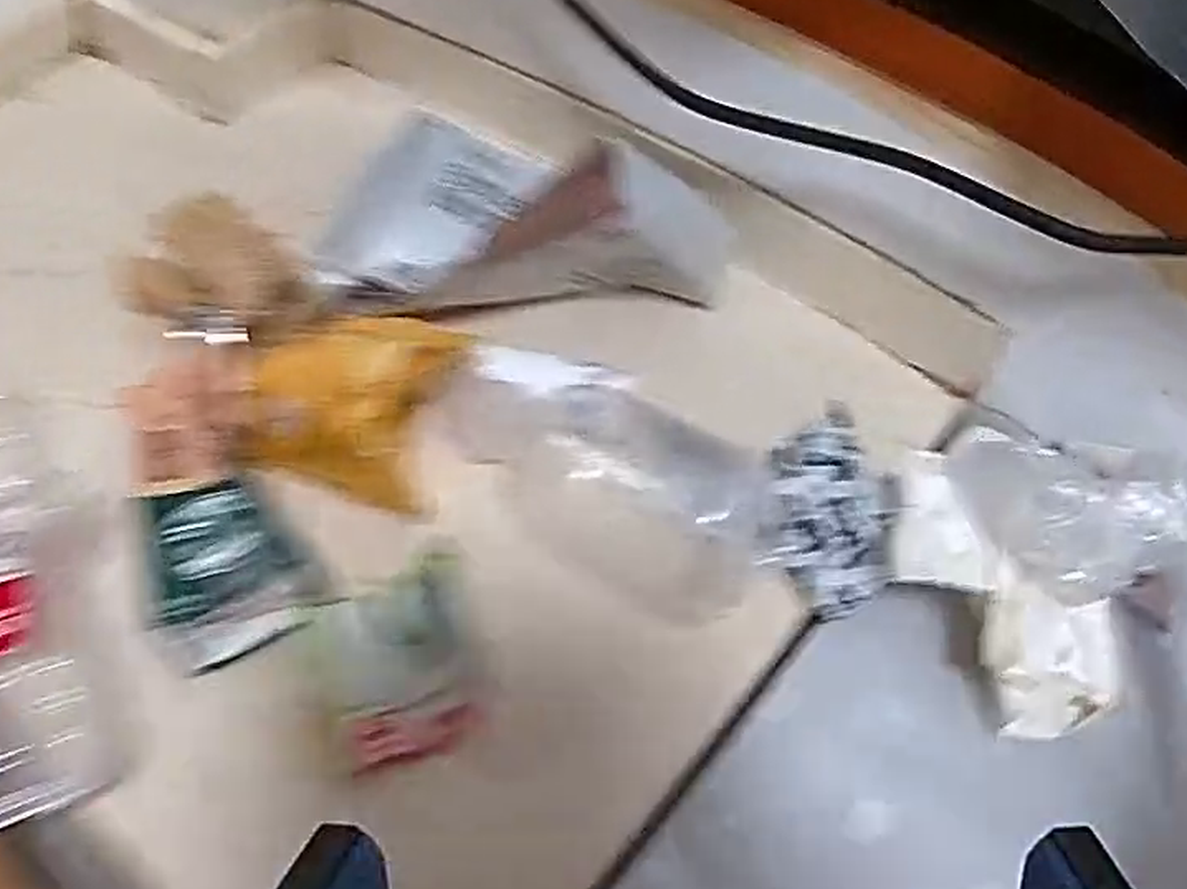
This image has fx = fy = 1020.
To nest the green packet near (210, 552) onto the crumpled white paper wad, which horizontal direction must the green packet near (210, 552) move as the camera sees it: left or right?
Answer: right
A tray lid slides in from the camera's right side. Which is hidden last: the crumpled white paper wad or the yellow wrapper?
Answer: the yellow wrapper
